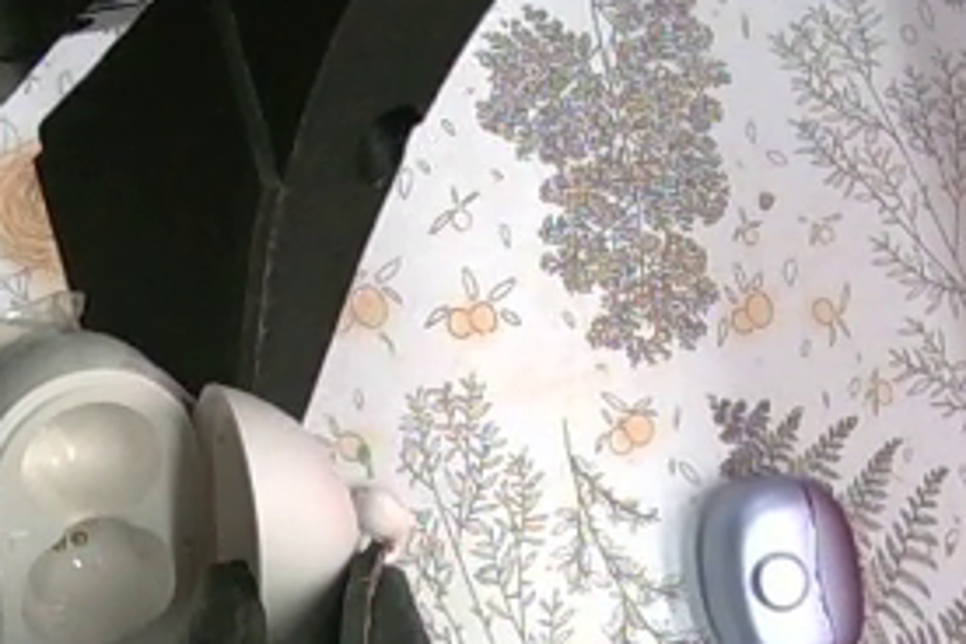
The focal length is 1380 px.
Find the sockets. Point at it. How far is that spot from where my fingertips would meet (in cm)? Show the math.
Where the fingertips would meet: at (313, 595), depth ≈ 14.9 cm
Sockets: at (64, 561), depth ≈ 14.7 cm
Forward = object depth − fingertip depth = 14.7 − 14.9 = -0.2 cm
Right of the fingertips ≈ -2.7 cm
Down from the fingertips ≈ -0.4 cm
Total distance = √(forward² + right² + down²) = √((-0.2)² + (-2.7)² + (-0.4)²) = 2.7 cm
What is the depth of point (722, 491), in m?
0.428
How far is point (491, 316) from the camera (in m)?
0.426
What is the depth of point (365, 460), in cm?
41.2
